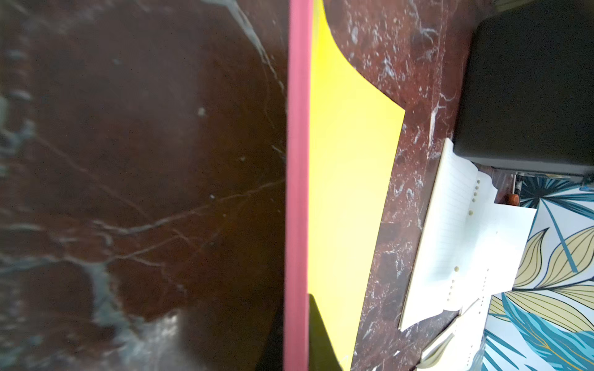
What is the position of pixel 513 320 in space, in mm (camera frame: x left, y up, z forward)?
(-698, -409, 664)

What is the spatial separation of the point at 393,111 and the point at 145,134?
16.3 centimetres

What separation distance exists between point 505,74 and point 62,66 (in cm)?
32.5

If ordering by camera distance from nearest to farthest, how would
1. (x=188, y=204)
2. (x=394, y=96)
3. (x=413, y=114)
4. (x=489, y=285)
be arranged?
1. (x=188, y=204)
2. (x=394, y=96)
3. (x=413, y=114)
4. (x=489, y=285)

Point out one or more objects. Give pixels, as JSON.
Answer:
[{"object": "notebook", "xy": [347, 176]}]

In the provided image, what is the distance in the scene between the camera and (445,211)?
0.265 meters

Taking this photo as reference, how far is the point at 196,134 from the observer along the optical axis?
0.083m

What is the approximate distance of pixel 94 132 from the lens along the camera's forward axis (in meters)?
0.066

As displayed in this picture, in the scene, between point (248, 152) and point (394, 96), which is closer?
point (248, 152)

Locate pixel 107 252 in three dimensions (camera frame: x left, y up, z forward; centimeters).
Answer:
(6.6, -2.2, 7.2)

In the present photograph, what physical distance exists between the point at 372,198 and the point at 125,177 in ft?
0.504

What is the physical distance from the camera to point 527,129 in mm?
197

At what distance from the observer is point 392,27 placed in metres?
0.147

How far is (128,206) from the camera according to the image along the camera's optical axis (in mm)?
74

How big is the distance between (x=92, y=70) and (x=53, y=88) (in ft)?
0.036

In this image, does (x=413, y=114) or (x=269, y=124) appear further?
(x=413, y=114)

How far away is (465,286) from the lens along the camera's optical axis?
0.384m

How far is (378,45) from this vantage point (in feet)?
0.464
